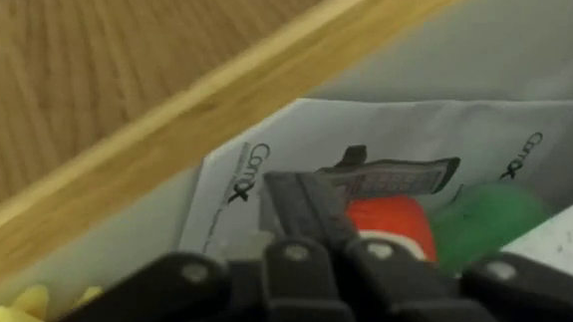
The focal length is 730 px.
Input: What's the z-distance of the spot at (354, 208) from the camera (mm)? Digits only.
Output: 369
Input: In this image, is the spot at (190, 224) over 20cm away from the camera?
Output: yep
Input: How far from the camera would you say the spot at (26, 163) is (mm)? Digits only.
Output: 143
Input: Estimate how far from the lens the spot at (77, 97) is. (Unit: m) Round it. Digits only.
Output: 0.15
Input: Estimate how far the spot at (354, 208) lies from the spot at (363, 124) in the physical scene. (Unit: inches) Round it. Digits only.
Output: 2
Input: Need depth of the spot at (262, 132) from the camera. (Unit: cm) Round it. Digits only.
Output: 32
